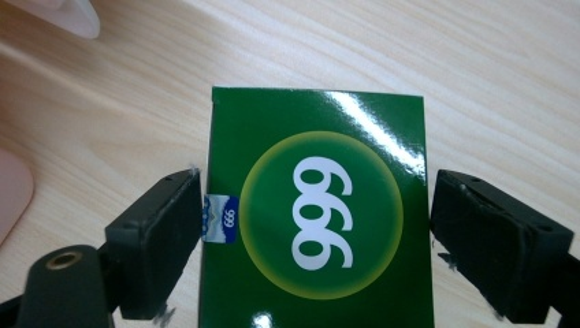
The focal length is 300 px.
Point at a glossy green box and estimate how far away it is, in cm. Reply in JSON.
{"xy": [316, 151], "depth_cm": 9.9}
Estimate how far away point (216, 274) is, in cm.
9.3
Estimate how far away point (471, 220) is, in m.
0.075
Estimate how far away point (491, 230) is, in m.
0.068
